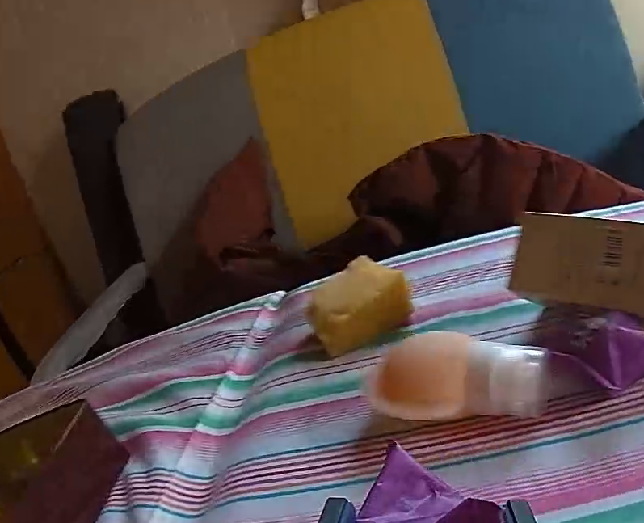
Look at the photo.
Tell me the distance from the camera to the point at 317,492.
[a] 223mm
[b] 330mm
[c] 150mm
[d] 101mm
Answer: a
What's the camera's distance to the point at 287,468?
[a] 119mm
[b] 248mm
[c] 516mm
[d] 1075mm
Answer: b
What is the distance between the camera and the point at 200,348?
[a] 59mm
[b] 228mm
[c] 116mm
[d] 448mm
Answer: d
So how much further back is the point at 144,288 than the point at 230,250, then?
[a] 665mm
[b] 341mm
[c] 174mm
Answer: b
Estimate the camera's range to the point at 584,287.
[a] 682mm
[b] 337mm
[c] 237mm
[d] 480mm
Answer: c
